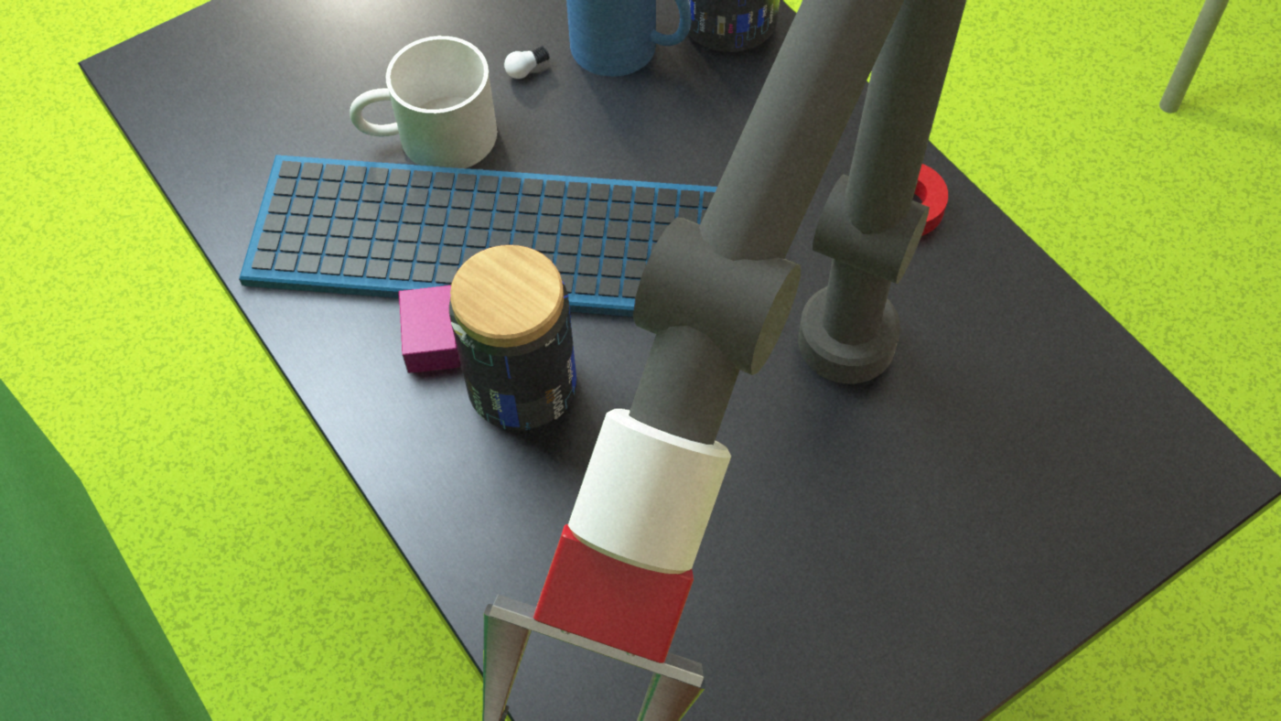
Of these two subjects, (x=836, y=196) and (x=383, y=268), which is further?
(x=383, y=268)

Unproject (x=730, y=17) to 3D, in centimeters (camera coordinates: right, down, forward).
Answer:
(7.9, -30.2, 124.9)

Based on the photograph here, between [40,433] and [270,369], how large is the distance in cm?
31.0

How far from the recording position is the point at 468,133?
1.194 metres

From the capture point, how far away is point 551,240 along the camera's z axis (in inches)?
45.92

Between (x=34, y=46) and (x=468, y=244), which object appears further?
(x=34, y=46)

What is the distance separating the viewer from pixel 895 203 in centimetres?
94.5

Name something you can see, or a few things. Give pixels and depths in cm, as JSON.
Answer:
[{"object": "jar", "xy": [513, 337], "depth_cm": 98.0}, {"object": "mug", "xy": [436, 87], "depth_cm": 125.2}]

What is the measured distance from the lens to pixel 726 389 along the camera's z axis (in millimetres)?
689

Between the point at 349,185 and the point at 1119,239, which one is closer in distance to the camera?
the point at 349,185

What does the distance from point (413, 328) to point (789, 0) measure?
1255 mm

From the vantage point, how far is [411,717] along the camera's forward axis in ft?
5.266

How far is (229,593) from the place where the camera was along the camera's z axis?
1.685 meters

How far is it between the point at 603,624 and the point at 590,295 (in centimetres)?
48.3

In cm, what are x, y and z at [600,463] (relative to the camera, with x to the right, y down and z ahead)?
(-1.9, 5.0, 68.7)

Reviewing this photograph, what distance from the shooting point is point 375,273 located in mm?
1152

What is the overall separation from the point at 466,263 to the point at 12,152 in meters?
1.309

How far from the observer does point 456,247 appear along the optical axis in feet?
3.818
